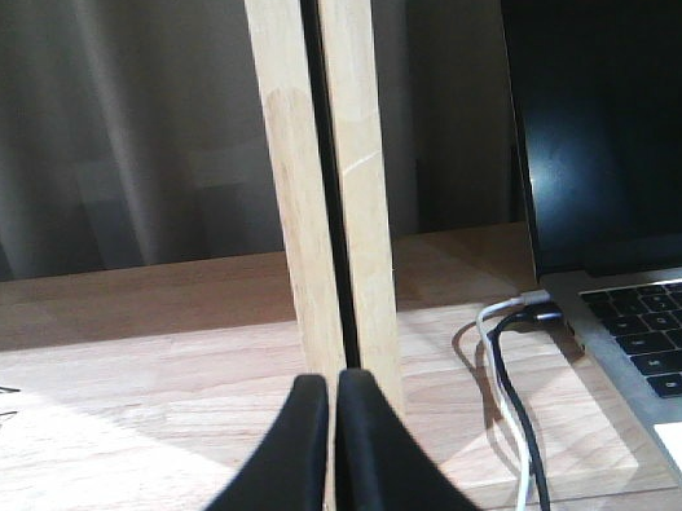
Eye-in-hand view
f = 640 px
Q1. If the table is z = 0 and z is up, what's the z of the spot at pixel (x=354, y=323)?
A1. around 94 millimeters

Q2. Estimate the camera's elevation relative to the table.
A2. around 243 millimeters

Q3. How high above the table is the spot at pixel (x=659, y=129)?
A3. around 102 millimeters

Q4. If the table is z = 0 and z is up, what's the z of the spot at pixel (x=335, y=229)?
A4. around 138 millimeters

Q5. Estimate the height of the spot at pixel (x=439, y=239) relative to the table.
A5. around 0 millimeters

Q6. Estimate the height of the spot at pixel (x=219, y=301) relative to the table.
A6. around 0 millimeters

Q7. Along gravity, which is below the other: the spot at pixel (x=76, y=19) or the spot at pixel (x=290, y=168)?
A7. the spot at pixel (x=290, y=168)

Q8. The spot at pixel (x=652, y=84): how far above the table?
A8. around 132 millimeters

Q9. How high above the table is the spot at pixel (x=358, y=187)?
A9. around 159 millimeters

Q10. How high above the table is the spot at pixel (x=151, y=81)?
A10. around 150 millimeters

